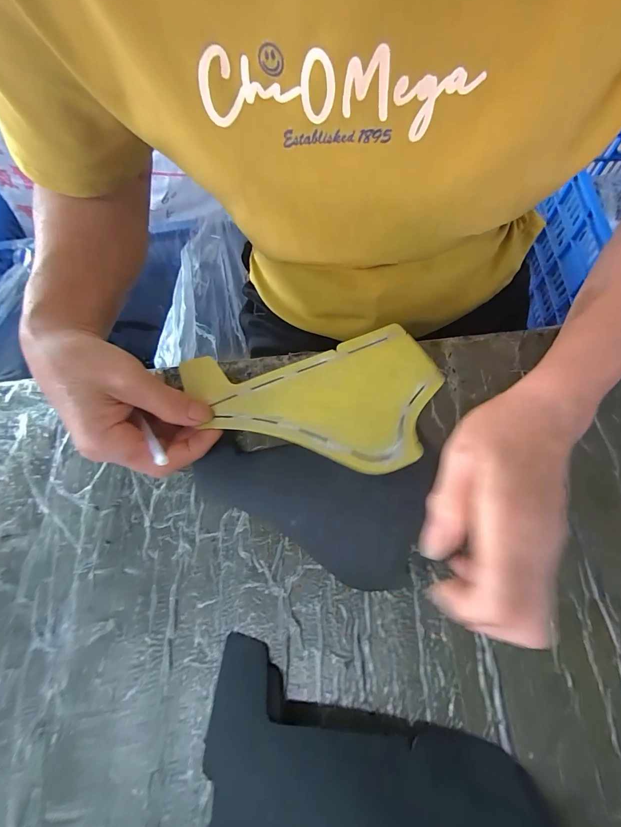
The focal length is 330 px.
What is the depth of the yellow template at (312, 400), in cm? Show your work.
Opposite edges: (203, 425), (443, 383)
True span ~ 18.1 cm
Span in the image = sqrt((443 - 203)**2 + (425 - 383)**2) = 244 px
Depth = focal length * true span / span in the image = 330 * 18.1 / 244 = 24.5 cm
